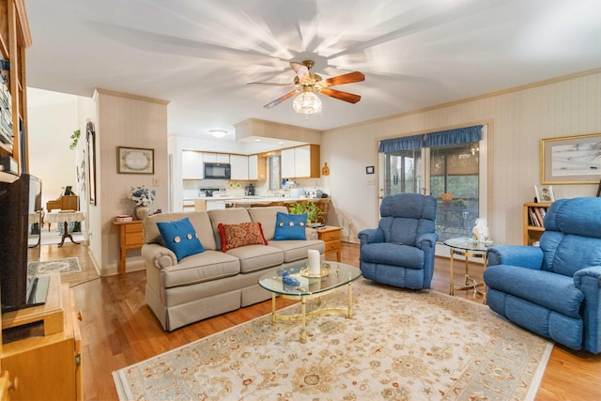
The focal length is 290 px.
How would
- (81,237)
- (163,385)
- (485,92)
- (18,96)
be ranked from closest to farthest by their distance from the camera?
1. (18,96)
2. (163,385)
3. (485,92)
4. (81,237)

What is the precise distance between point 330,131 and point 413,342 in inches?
201

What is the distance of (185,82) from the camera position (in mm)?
3623

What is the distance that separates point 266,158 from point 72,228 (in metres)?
5.12

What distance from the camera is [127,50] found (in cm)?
278

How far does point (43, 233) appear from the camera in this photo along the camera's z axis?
7.46 m

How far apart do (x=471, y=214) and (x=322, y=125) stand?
3.31 metres

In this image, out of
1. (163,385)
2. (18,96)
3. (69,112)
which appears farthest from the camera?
(69,112)

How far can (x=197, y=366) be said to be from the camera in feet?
6.41

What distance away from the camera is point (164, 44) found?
2.68 m

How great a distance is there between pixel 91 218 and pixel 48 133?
212 inches

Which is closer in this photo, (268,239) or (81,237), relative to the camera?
(268,239)

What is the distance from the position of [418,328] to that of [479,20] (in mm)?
2586

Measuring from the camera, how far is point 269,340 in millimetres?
2275

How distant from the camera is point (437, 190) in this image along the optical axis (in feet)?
16.2

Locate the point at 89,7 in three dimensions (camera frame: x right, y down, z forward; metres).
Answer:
(-1.55, -1.42, 2.13)

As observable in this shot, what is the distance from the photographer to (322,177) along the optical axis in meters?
6.85

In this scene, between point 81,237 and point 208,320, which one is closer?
point 208,320

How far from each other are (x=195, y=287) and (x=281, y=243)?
123 cm

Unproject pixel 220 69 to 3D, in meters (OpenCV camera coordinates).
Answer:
(-0.90, -1.47, 3.25)

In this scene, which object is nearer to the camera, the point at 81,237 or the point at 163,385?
the point at 163,385

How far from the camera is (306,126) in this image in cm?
624

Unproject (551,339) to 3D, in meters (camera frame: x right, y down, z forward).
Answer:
(1.95, 1.08, 2.24)
